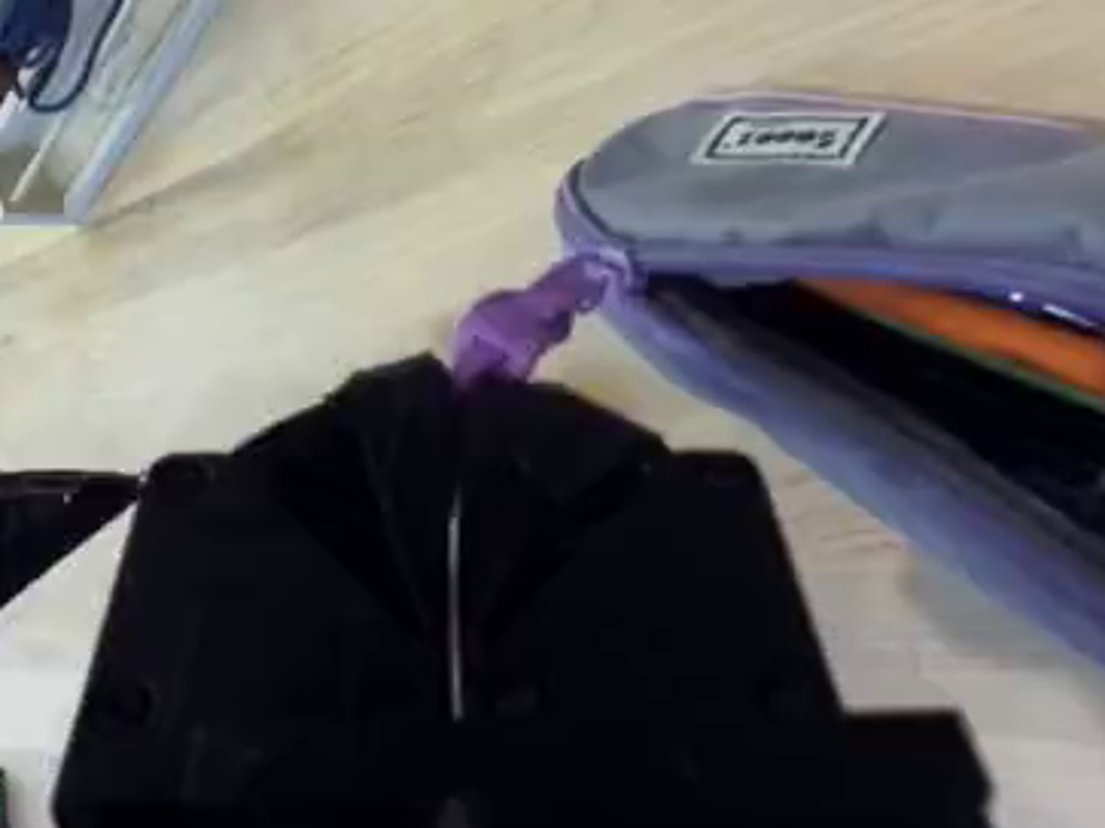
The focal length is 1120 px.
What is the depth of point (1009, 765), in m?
0.274
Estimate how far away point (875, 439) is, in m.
0.240
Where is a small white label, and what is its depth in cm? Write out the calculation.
Location: (756, 138)
Endpoints: (704, 140), (869, 140)
Size in the image = 869 - 704 = 165 px
Real size ≈ 3.6 cm
Depth = focal length · real size / size in the image = 1120 · 3.6 / 165 = 24.4 cm
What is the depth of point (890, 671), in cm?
29.3
